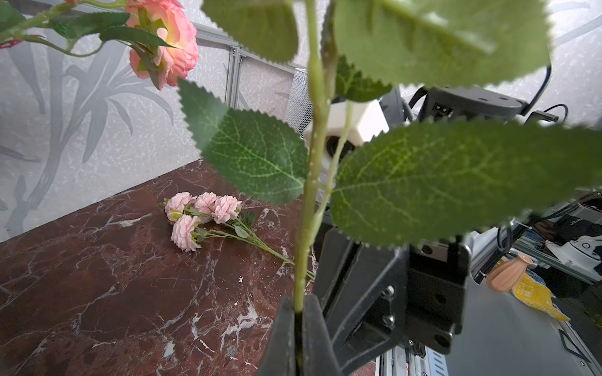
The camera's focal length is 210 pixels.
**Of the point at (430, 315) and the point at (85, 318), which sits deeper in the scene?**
The point at (85, 318)

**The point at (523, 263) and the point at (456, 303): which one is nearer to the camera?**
The point at (456, 303)

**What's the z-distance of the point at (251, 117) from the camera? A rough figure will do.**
7 cm

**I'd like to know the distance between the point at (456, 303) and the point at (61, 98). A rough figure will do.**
66 cm

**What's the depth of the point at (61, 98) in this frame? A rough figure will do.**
40 cm

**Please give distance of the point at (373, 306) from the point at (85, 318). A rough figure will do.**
46 cm

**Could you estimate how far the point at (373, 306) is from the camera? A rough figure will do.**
12 cm

